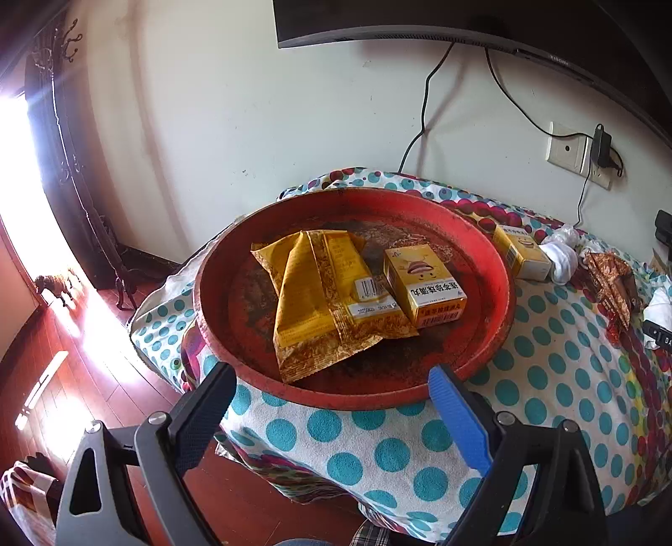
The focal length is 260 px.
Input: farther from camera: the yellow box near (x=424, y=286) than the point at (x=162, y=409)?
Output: No.
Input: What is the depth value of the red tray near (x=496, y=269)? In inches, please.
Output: About 9.1 in.
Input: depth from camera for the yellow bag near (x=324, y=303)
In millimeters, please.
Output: About 205 mm.
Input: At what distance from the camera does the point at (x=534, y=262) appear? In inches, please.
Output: About 9.1 in.
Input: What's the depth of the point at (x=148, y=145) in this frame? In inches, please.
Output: About 28.9 in.
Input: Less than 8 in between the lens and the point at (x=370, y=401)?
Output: Yes.
